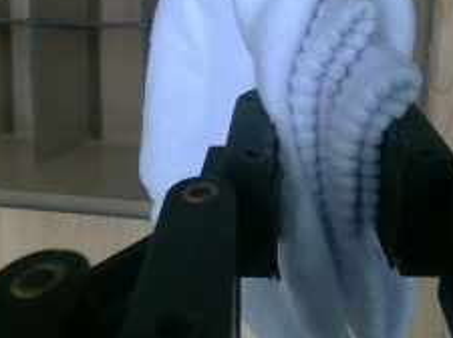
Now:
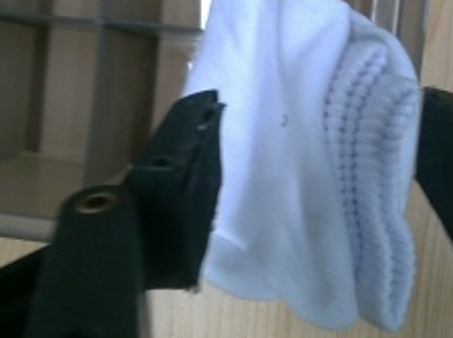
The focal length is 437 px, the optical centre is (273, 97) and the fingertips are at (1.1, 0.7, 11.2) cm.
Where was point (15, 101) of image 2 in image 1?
[76, 97]
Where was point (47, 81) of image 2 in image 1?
[101, 78]
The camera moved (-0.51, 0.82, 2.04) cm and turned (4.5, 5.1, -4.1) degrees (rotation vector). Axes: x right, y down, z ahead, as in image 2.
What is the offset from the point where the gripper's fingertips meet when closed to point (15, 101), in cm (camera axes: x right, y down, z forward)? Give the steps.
In image 1: (76, 97)
Lens distortion: small
Corrected for the turn = (76, 97) rotated by (-4.5, -5.1, 4.1) degrees = (26, 116)
Disparity in y = 116 − 101 = 15 px
Pixels from centre = 116 − 97 = 19 px
Depth = (focal length × move down − pixels from centre × move ahead) ÷ disparity = (437 × 0.82 − 19 × 2.04) ÷ 15 = (358.34 − 38.76) ÷ 15 = 319.58 ÷ 15 = 21.3 cm
Right of the camera = (x − centre x) × depth ÷ focal length = (15 − 273) × 21.3 ÷ 437 = -12.6 cm
Down from the camera = (y − centre y) × depth ÷ focal length = (101 − 97) × 21.3 ÷ 437 = 0.2 cm
Offset = (right, down, depth) − fingertips = (-12.6, 0.2, 21.3) − (1.1, 0.7, 11.2) = (-13.7, -0.5, 10.1) cm
Between the fingers? no
